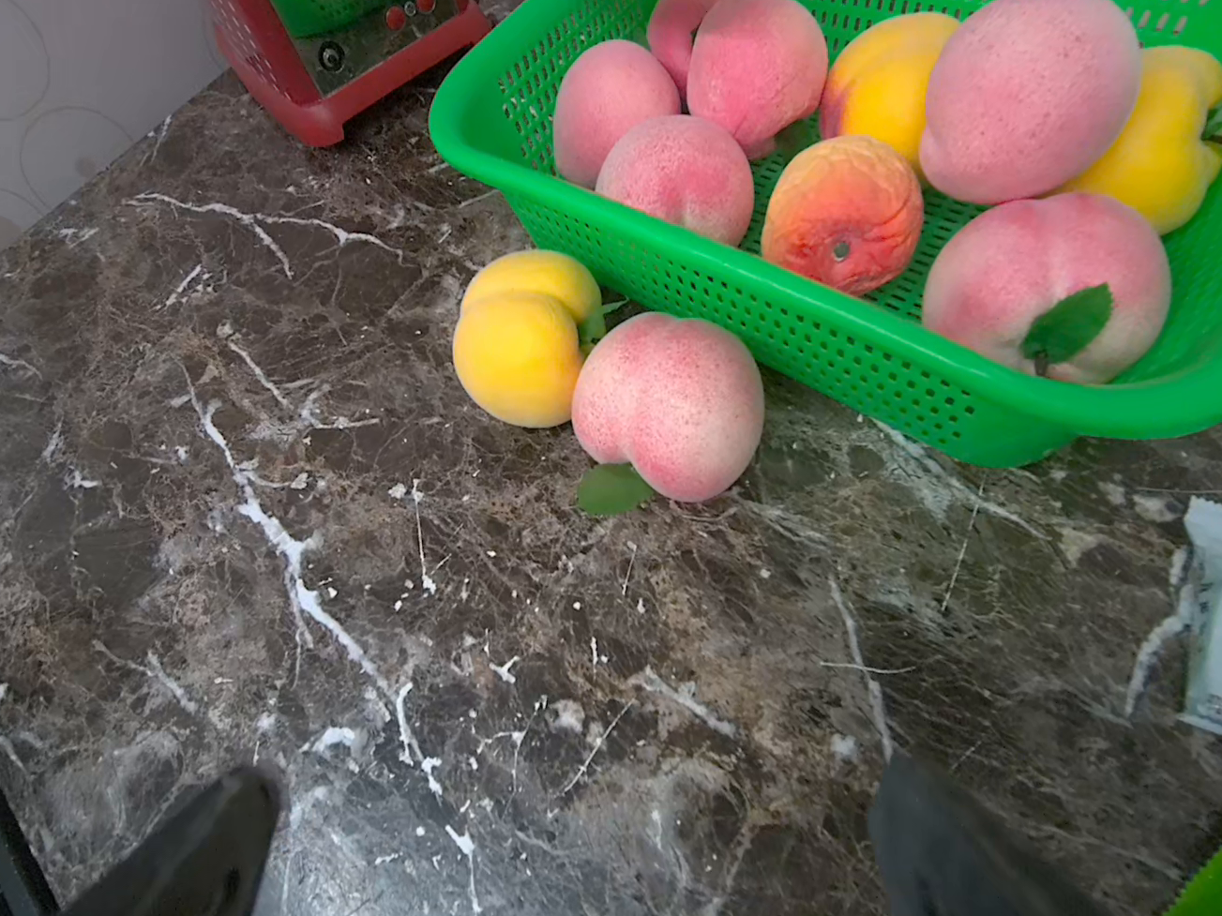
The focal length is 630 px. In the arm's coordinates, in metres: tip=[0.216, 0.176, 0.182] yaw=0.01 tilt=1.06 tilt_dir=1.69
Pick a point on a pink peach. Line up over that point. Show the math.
Pink peach: at (616, 88)
Going straight down, the gripper lands at: (670, 846)
Offset right in the picture ≈ -0.002 m
Offset up in the picture ≈ 0.336 m
Picture right, in the arm's axes = (cos(yaw), sin(yaw)) = (cos(0.01), sin(0.01)) = (1.000, 0.010)
Picture up, in the arm's axes = (-sin(yaw), cos(yaw)) = (-0.010, 1.000)
Move = offset right × picture right + offset up × picture up = -0.002 × (1.000, 0.010) + 0.336 × (-0.010, 1.000) = (-0.005, 0.336) m
New position = tip + move = (0.216, 0.176) + (-0.005, 0.336) = (0.211, 0.512) m
Length of the move = √((-0.005)² + 0.336²) = 0.336 m
Lined up before moving (within 0.02 m)? 0.336 ≥ 0.02, so no
